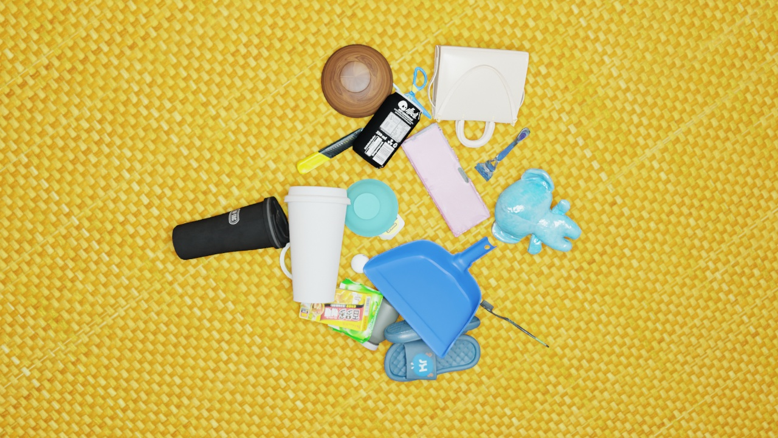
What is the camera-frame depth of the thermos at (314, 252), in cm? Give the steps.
Opposite edges: (318, 186), (309, 303)
Real size across the line of sight ≈ 23.2 cm
Size in the image = √((318 − 309)² + (303 − 186)²) = 117 px
Focal length ≈ 560 px
Depth = focal length × real size ÷ size in the image = 560 × 23.2 ÷ 117 = 111.0 cm
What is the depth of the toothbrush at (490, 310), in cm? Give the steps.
Opposite edges: (482, 300), (548, 347)
Real size across the line of sight ≈ 17.9 cm
Size in the image = √((548 − 482)² + (347 − 300)²) = 81 px
Depth = focal length × real size ÷ size in the image = 560 × 17.9 ÷ 81 = 123.8 cm
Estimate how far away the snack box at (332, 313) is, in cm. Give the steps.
Opposite edges: (300, 303), (368, 317)
Real size across the line of sight ≈ 14.2 cm
Size in the image = √((368 − 300)² + (317 − 303)²) = 69 px
Depth = focal length × real size ÷ size in the image = 560 × 14.2 ÷ 69 = 115.2 cm
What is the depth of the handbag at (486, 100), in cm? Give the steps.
Opposite edges: (478, 48), (478, 147)
Real size across the line of sight ≈ 20.2 cm
Size in the image = 147 − 48 = 99 px
Depth = focal length × real size ÷ size in the image = 560 × 20.2 ÷ 99 = 114.3 cm
